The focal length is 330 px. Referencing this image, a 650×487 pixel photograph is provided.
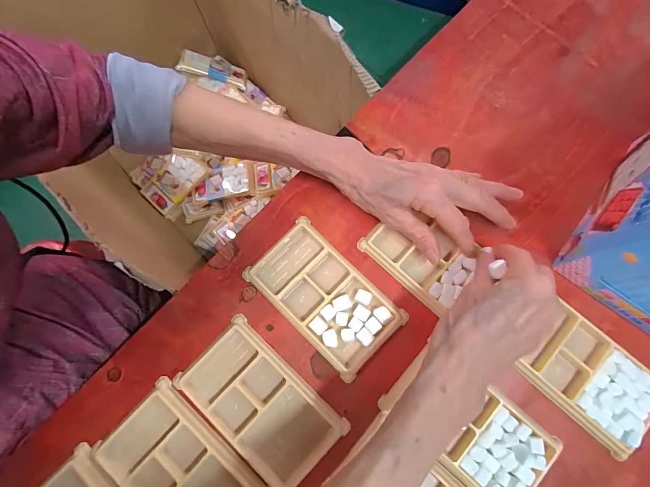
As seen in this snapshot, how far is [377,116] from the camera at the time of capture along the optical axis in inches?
13.60

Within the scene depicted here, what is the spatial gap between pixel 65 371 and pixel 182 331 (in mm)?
117

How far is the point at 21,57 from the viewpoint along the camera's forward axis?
23.0cm

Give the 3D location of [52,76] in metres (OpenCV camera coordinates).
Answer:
(-0.182, -0.112, 0.239)

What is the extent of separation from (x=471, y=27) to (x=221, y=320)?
16.19 inches

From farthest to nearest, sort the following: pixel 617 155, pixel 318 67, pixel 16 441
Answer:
1. pixel 318 67
2. pixel 617 155
3. pixel 16 441

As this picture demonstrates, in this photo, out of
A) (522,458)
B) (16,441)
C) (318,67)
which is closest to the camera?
(522,458)

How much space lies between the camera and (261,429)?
27.8 centimetres

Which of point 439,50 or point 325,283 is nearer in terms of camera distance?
point 325,283

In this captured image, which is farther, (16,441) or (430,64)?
(430,64)

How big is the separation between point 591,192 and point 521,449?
25.1 centimetres

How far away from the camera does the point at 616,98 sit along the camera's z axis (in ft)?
1.121

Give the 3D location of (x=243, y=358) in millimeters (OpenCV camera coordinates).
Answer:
(-72, 104, 295)

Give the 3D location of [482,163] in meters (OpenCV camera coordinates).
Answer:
(0.162, -0.081, 0.328)

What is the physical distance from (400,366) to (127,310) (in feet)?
1.031

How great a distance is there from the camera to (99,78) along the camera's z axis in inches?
10.53

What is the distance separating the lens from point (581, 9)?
0.372 metres

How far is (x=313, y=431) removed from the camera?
28.0cm

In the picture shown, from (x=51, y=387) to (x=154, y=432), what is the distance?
107 millimetres

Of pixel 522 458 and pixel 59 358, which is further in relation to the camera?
pixel 59 358

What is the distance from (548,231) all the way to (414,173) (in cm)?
15.7

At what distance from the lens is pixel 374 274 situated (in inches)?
12.04

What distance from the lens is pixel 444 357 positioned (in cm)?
20.3
